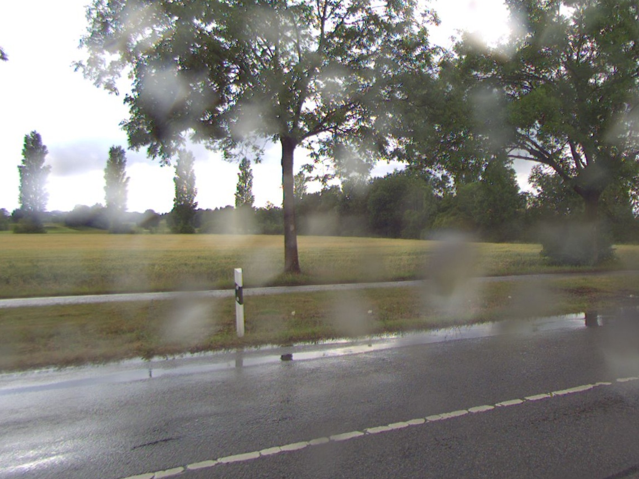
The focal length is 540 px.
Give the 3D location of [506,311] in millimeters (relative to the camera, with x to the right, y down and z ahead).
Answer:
(3327, 1231, 9442)

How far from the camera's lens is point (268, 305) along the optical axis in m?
10.4

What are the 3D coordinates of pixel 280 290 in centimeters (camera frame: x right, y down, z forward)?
(-86, 110, 1251)

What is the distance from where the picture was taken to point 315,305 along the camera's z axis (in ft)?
34.7

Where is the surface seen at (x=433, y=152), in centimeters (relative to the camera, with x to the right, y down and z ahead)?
(481, -351, 2236)

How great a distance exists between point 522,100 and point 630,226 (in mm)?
57251

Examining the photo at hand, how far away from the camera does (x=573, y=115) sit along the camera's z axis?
20423 mm

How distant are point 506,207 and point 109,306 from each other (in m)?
74.0

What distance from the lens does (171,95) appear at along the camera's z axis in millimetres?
13691

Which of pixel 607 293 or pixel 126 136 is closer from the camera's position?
pixel 607 293

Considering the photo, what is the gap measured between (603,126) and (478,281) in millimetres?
10500

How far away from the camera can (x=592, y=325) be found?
23.2 metres

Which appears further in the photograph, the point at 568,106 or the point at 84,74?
the point at 568,106

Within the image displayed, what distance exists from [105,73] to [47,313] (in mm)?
9276

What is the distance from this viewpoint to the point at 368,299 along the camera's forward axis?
36.9 feet

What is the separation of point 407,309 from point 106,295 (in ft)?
22.5

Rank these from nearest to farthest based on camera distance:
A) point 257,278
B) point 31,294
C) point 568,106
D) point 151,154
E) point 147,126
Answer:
point 31,294 < point 147,126 < point 257,278 < point 151,154 < point 568,106

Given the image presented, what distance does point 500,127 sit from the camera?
20596mm

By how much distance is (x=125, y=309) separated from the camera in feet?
33.7

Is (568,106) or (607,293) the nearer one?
(607,293)

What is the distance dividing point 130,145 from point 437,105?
8.52 m

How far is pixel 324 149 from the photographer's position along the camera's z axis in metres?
19.7

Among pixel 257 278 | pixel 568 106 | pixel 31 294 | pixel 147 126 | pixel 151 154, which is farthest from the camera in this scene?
pixel 568 106
